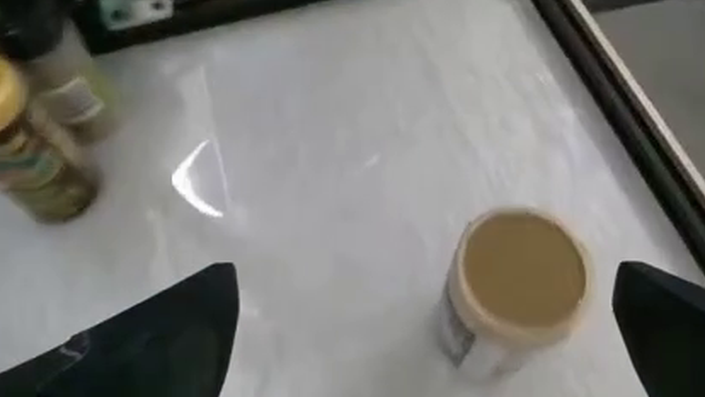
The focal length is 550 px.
the point at (126,58) range from camera: 437 mm
the point at (128,9)/the point at (179,391) farther from lens: the point at (128,9)
farthest of the point at (608,50) and the point at (111,297): the point at (608,50)
the point at (259,7) depth from viewpoint: 449 mm
